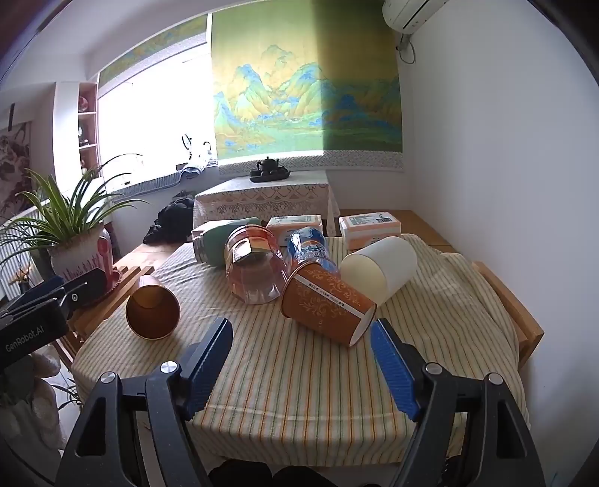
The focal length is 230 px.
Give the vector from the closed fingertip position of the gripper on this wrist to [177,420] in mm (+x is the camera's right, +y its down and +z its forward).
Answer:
(-35, 7, -84)

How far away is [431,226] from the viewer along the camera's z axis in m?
1.384

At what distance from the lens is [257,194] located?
3.635ft

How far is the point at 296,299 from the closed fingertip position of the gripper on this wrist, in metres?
0.108

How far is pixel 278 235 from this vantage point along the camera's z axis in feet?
1.513

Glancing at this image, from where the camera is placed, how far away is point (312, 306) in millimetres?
227

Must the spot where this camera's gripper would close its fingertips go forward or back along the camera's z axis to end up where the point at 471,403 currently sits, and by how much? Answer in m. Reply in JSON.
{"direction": "back", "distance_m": 0.079}

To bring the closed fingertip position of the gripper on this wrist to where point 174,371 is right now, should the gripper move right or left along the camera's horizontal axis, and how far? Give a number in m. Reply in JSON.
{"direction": "left", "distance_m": 0.044}

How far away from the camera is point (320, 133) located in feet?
5.100

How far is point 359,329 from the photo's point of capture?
21.7 cm

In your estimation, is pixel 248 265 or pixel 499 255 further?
pixel 499 255

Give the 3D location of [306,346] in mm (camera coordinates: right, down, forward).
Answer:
(7, 94, 240)

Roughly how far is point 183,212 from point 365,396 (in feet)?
4.896

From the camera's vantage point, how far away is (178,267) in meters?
0.423

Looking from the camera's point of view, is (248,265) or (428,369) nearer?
(428,369)

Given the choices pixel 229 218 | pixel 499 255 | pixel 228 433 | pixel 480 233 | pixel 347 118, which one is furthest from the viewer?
pixel 347 118

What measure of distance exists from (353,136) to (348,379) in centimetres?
174.1

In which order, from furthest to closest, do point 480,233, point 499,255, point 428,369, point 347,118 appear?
point 347,118
point 480,233
point 499,255
point 428,369

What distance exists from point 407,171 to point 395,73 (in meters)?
0.835

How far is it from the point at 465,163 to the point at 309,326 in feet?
3.949

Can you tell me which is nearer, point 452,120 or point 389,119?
point 452,120

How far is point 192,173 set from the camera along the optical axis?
1.688 meters

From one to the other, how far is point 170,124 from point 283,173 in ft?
5.102

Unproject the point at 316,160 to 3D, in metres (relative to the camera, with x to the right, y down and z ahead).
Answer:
(0.124, -0.754, 1.656)

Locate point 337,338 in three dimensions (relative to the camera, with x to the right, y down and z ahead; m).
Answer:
(0.037, 0.078, 0.218)

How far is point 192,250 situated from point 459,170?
1.287 meters

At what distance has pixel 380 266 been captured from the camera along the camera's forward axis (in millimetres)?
251
